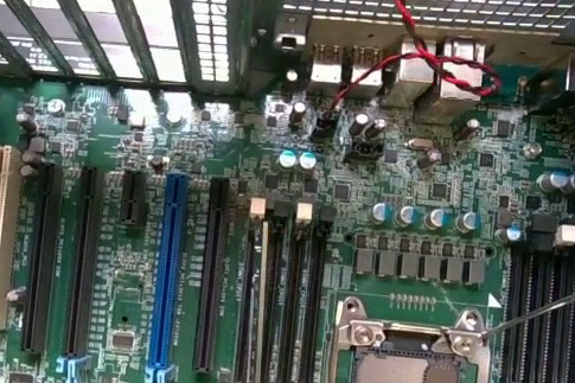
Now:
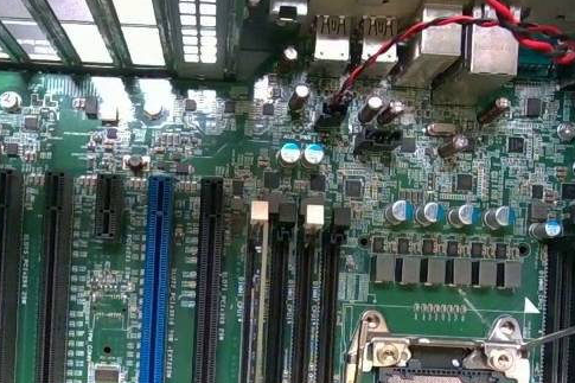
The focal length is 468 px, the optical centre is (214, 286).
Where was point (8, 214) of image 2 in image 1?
[49, 200]
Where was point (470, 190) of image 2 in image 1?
[444, 197]
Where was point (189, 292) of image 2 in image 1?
[196, 273]
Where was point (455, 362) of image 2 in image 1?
[424, 346]
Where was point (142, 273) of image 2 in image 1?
[157, 255]
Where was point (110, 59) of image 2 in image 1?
[140, 75]
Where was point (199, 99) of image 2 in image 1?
[214, 110]
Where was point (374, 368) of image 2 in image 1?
[352, 346]
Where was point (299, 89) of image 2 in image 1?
[297, 105]
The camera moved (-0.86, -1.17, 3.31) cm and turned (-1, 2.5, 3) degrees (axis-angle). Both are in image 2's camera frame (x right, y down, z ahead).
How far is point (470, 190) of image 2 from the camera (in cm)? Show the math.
Same point in image 1: (444, 197)
Lens distortion: small
With the camera's turn undone = (444, 197) rotated by (1, -2.5, -3) degrees = (415, 179)
Shift in x = 415 - 470 = -55 px
Pixels from centre = 415 - 214 = 201 px
Depth = (focal length * move right - pixels from centre * move ahead) / shift = (468 * (-0.86) - 201 * 3.31) / (-55) = (-402.48 - 665.31) / (-55) = -1067.79 / (-55) = 19.4 cm
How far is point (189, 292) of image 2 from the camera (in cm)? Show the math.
Same point in image 1: (196, 273)
Lens distortion: small
With the camera's turn undone = (196, 273) rotated by (1, -2.5, -3) degrees = (175, 266)
Shift in y = 266 - 292 = -26 px
Pixels from centre = 266 - 286 = -20 px
Depth = (focal length * move down - pixels from centre * move ahead) / shift = (468 * (-1.17) - (-20) * 3.31) / (-26) = (-547.56 - (-66.2)) / (-26) = -481.36 / (-26) = 18.5 cm
